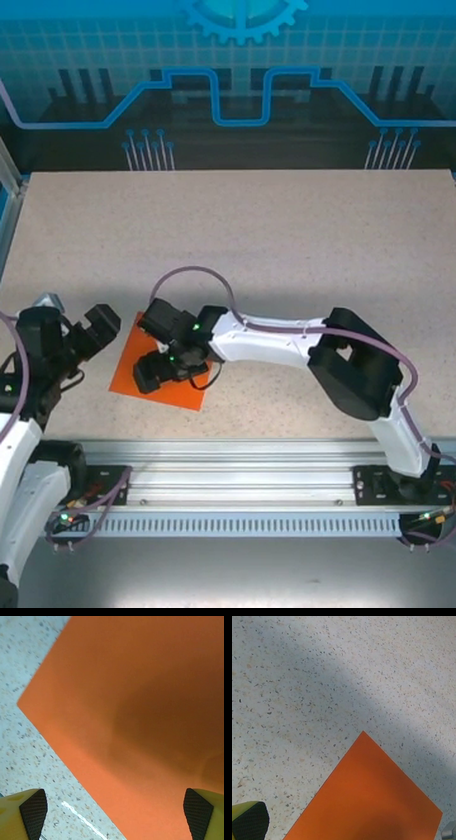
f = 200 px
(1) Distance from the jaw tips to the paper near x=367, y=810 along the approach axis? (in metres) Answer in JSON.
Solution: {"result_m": 0.115}
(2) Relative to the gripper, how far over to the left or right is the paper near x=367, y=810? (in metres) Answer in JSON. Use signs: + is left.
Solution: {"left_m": -0.003}
